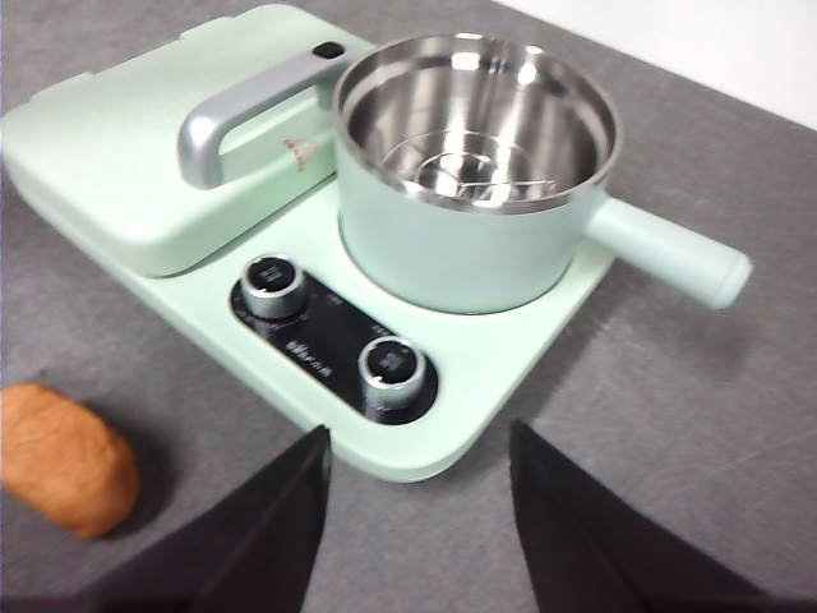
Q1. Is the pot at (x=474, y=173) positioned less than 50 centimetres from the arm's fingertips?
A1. yes

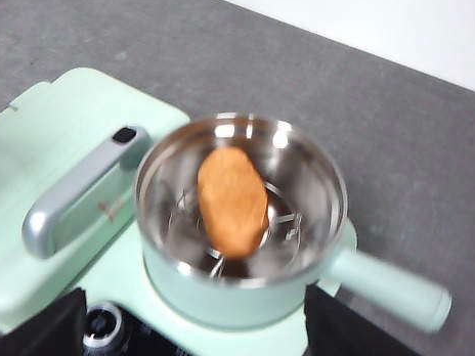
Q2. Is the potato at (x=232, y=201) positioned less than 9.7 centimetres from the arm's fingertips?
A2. no

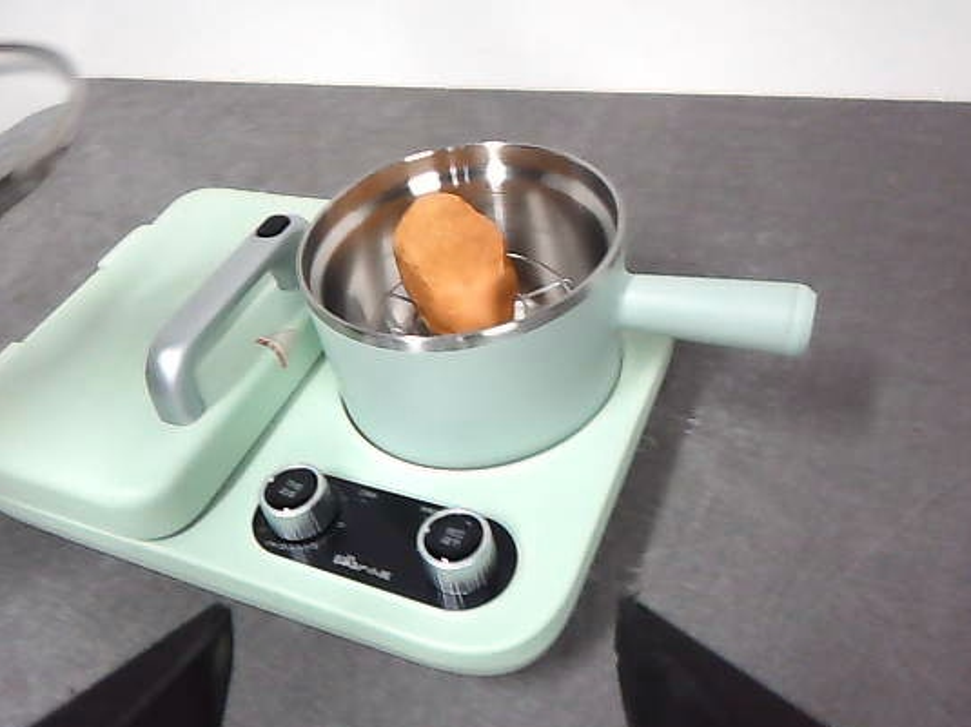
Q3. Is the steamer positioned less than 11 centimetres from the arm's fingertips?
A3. no

